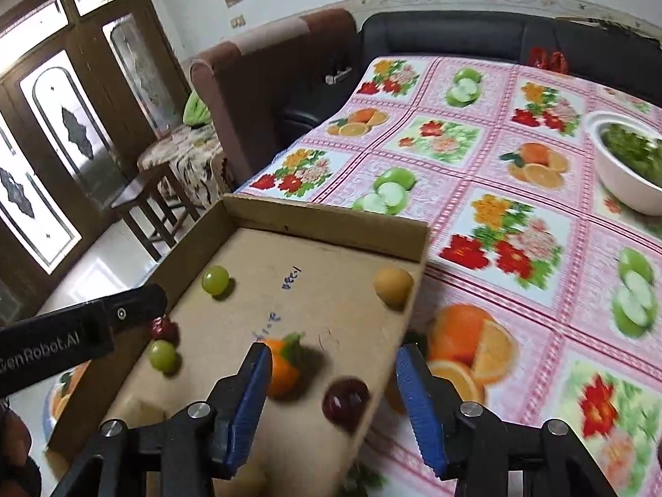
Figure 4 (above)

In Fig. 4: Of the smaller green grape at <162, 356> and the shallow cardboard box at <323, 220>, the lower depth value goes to the smaller green grape.
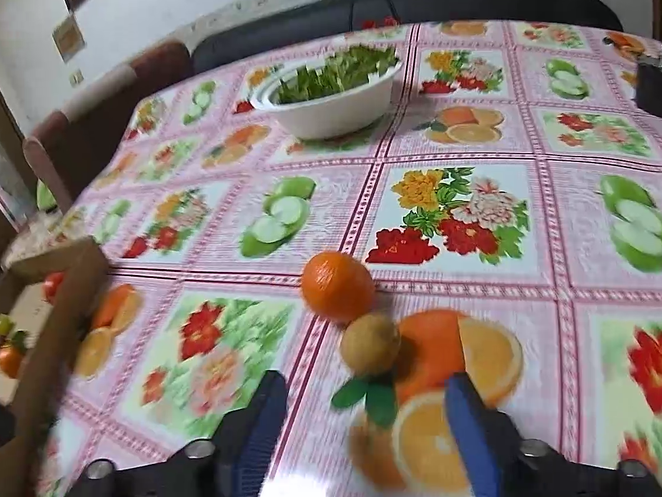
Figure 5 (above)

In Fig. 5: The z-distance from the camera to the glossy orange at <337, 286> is 16 centimetres.
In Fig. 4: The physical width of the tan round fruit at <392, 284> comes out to 3 centimetres.
